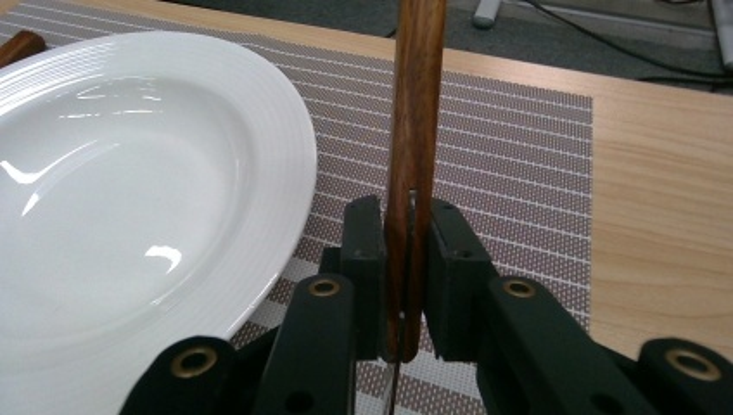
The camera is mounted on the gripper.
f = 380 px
> Is the striped placemat at column 519, row 137 or point column 216, row 248 the nearer one?
Point column 216, row 248.
> Is the white plate at column 130, row 199 or point column 452, row 300 the nearer one?
Point column 452, row 300.
> Is point column 97, row 63 or point column 458, row 357 the nearer one?
Point column 458, row 357.
> Is point column 260, row 144 or point column 514, row 76 the nearer one?
Point column 260, row 144.
> How far away from the viewer does point column 472, row 101 sit? Say it as you would aloud.
Nine inches.
> In the actual world, the striped placemat at column 519, row 137 is how far from the white plate at column 130, row 199? Say it as you would aloud.
Eight inches.
> Compute the norm of the vector from point column 452, row 300 to point column 514, row 76. Say it as you would aloud.
Eight inches.
